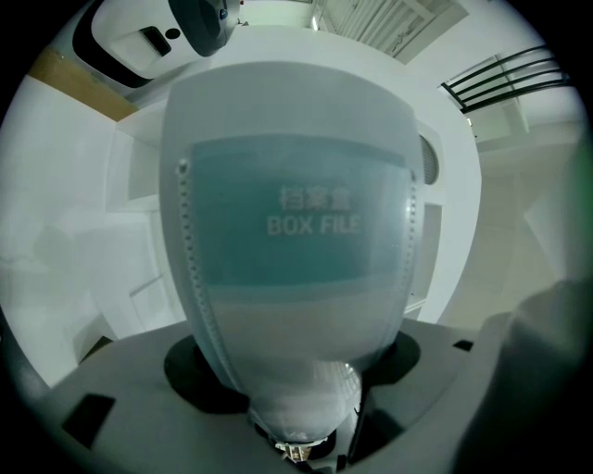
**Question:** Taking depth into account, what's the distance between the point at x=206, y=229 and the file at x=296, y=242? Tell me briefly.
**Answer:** About 1.2 in, straight-line.

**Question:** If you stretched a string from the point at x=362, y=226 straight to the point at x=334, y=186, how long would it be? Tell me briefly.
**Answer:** Around 0.7 in, point to point.

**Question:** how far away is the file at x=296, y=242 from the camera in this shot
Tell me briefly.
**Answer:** 1.8 in from the camera.

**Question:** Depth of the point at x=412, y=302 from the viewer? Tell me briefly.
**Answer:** Approximately 17.2 in.

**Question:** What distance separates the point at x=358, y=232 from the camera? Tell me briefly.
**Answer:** It's 1.9 in away.

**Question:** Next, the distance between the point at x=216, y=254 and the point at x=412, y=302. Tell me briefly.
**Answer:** My estimate is 26.8 in.

